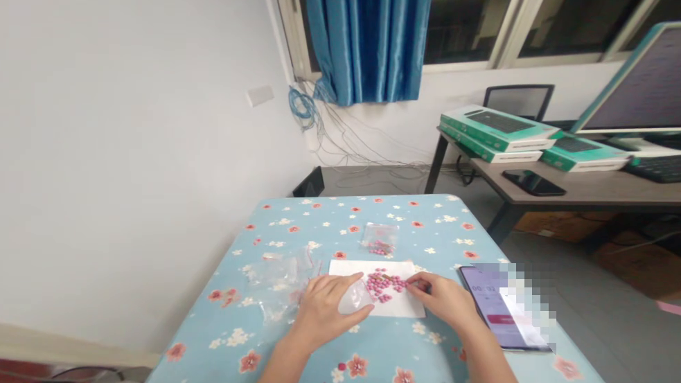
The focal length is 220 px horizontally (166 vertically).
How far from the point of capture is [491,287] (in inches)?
14.55

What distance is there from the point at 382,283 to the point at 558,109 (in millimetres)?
2169

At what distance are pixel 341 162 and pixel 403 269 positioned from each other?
6.388ft

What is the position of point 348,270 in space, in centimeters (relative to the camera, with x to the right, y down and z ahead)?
(1.7, 21.0, 43.3)

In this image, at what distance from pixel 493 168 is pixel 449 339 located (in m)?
0.615

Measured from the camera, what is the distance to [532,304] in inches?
13.19

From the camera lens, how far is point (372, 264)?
444 millimetres

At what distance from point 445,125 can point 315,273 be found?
1042 millimetres

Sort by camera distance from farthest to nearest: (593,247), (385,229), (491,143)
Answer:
(593,247) → (491,143) → (385,229)

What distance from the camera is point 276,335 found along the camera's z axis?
33.2 centimetres

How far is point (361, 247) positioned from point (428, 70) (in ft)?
6.239

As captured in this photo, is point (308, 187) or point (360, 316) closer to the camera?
point (360, 316)

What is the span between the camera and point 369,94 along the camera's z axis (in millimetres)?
1702

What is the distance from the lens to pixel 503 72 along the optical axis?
1.698m

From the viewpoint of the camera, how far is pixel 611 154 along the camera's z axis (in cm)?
61.2

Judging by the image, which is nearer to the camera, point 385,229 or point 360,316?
point 360,316

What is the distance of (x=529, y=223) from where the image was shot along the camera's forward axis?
1275 mm

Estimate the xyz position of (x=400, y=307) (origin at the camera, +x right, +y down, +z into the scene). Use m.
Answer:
(0.102, 0.260, 0.355)

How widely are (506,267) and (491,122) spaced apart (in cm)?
72.4

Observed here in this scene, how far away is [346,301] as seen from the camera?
34.4 cm

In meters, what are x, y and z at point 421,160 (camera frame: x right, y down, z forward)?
(0.802, -0.407, 2.202)

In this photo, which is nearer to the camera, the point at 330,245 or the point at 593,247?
the point at 330,245

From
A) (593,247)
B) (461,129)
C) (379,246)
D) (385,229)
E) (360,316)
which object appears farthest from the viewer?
(593,247)
